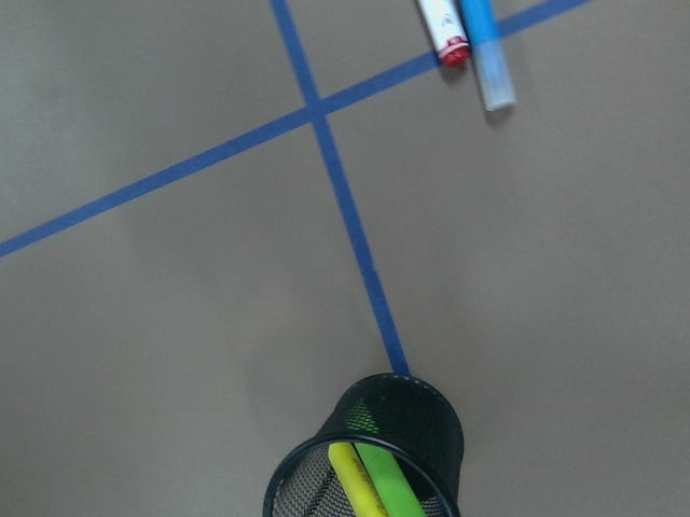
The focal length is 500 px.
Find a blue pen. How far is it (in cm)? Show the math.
Location: (497, 78)
Opposite edges: (473, 56), (501, 49)
Span in pixels = sqrt((501 - 473)^2 + (56 - 49)^2) = 29 px
Physical span ≈ 1.5 cm
Depth = focal length * physical span / span in pixels = 500 * 1.5 / 29 = 25.9 cm
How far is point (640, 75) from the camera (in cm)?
25.8
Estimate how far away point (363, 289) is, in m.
0.304
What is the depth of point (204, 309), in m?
0.333
